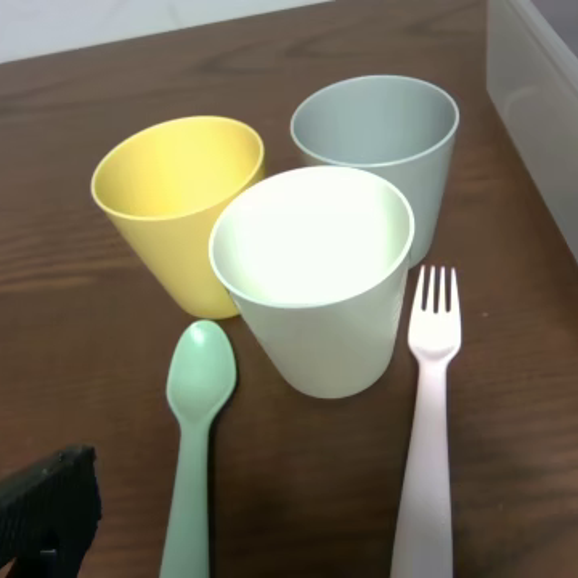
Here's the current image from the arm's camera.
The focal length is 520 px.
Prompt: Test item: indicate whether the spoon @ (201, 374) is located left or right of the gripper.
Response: Left.

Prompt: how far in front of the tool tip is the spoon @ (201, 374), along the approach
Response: 13.5 cm.

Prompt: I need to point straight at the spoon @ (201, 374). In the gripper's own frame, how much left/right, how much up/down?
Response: 6.5 cm to the left / 7.4 cm down.

